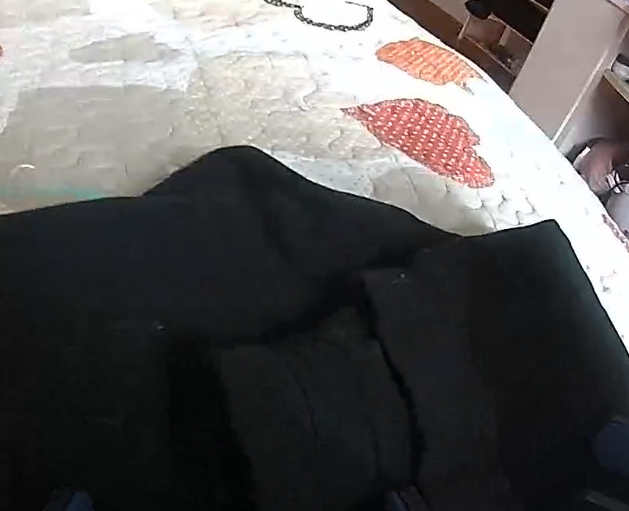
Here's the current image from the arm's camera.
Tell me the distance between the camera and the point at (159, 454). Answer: roughly 4.2 inches
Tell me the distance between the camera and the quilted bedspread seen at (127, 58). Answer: roughly 11.2 inches
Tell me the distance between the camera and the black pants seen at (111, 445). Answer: roughly 4.2 inches
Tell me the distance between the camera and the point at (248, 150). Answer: roughly 7.6 inches
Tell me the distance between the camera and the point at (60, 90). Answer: roughly 9.6 inches
